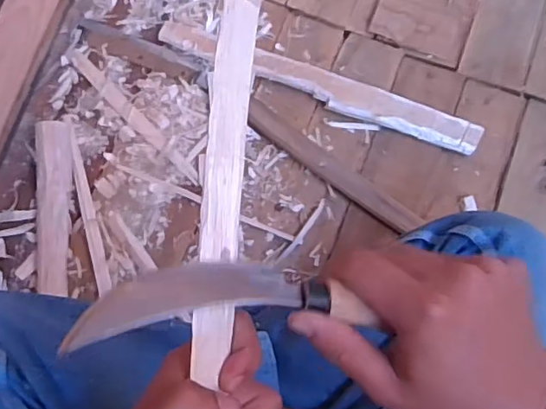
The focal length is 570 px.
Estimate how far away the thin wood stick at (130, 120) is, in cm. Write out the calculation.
Edges: (70, 53), (198, 183)
Physical size ≈ 24.4 cm
Size in pixels = √((198 − 70)² + (183 − 53)²) = 182 px
Distance from the camera = focal length × physical size ÷ size in pixels = 570 × 24.4 ÷ 182 = 76.4 cm
